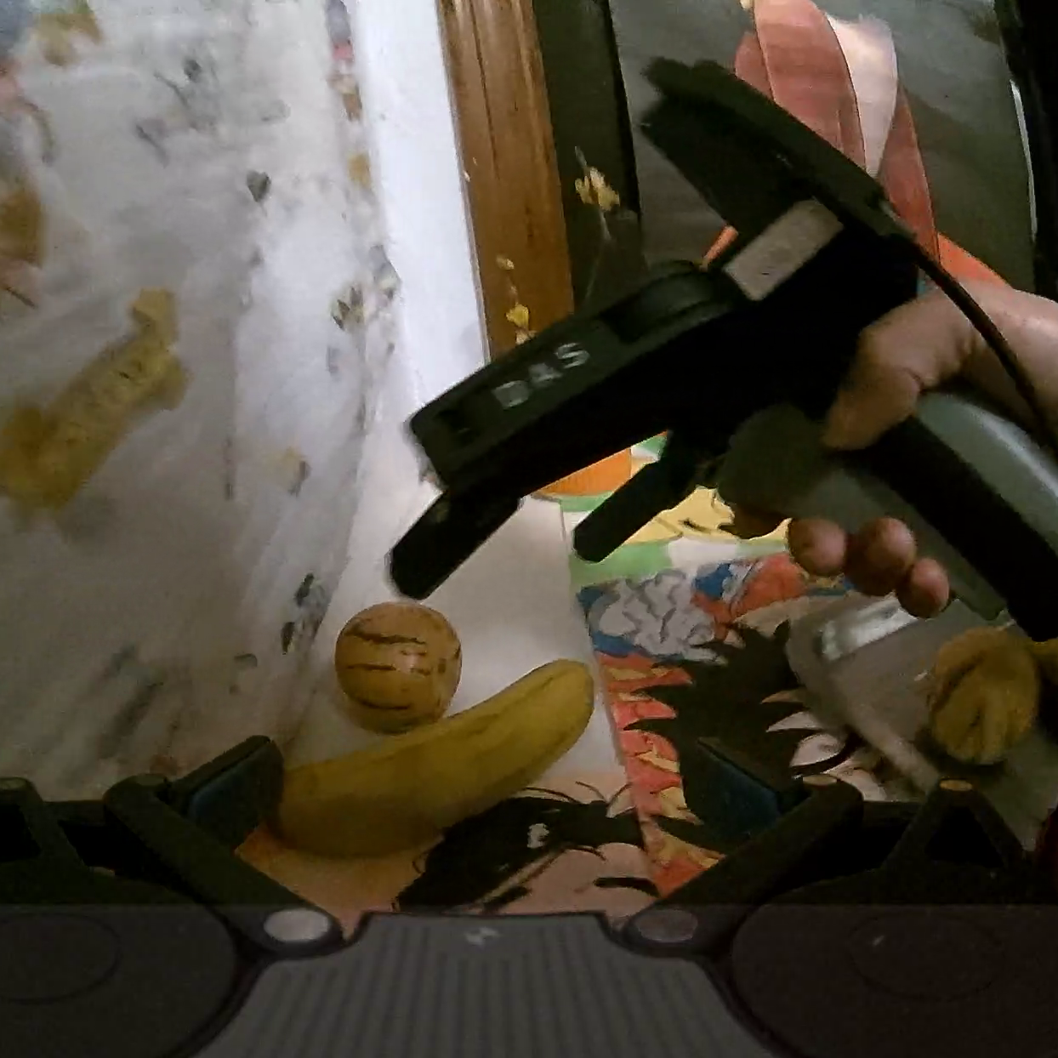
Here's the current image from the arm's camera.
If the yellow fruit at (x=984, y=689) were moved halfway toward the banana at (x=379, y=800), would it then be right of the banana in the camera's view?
yes
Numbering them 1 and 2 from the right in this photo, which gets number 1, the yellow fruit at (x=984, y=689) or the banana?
the yellow fruit
